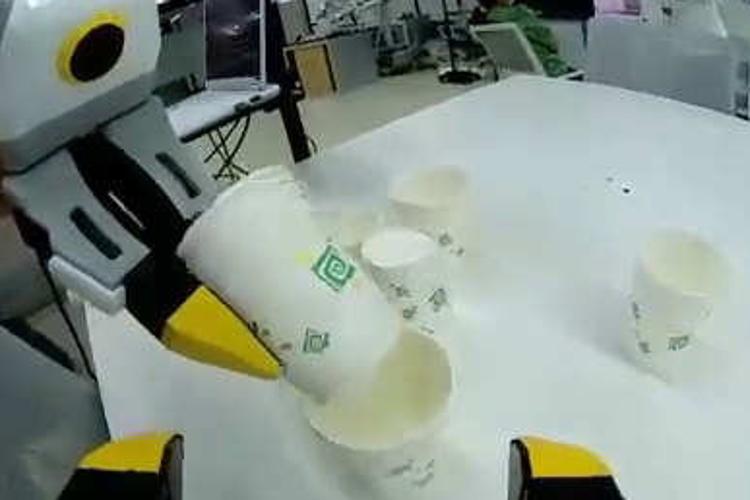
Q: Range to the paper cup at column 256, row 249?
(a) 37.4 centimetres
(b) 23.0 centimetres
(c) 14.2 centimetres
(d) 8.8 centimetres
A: (c) 14.2 centimetres
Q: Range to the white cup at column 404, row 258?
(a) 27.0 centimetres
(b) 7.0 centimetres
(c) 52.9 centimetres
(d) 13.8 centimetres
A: (a) 27.0 centimetres
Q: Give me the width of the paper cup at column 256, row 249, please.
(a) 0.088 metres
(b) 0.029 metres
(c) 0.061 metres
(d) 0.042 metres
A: (d) 0.042 metres
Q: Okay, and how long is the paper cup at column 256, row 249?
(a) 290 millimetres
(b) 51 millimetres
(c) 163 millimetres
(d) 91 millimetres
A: (d) 91 millimetres
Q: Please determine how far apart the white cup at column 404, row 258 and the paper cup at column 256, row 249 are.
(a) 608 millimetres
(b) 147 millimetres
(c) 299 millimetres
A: (b) 147 millimetres
